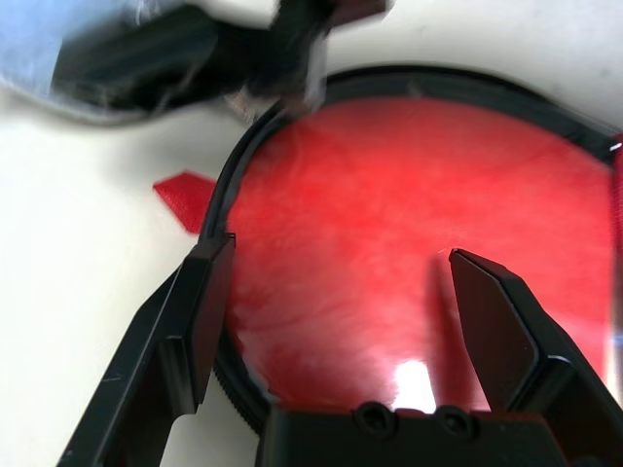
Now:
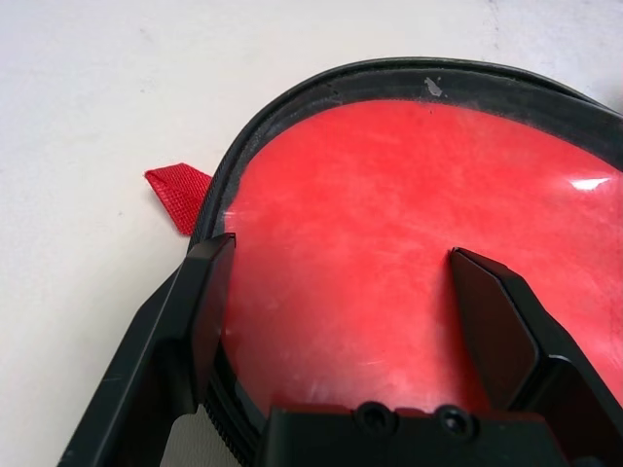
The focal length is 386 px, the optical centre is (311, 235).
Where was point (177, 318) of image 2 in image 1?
on the gripper
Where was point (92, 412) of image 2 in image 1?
on the gripper
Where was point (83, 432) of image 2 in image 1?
on the gripper
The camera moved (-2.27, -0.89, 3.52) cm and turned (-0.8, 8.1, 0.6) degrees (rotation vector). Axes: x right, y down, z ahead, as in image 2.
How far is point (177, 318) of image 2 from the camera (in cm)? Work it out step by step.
Same point in image 1: it moves with the camera, so can't triangulate
Depth ~ 8.1 cm
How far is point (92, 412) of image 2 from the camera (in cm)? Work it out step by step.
Same point in image 1: it moves with the camera, so can't triangulate
Depth ~ 6.2 cm
